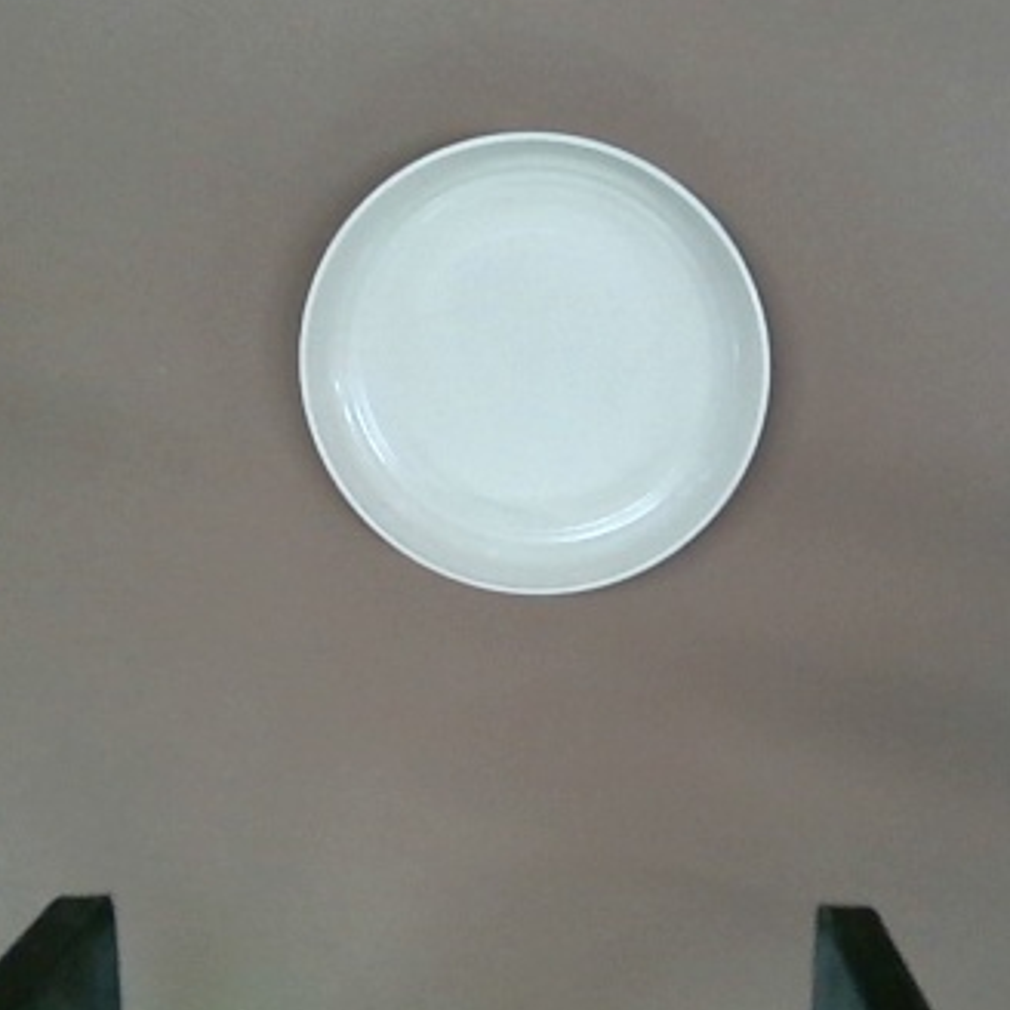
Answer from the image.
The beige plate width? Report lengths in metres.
0.199 meters.
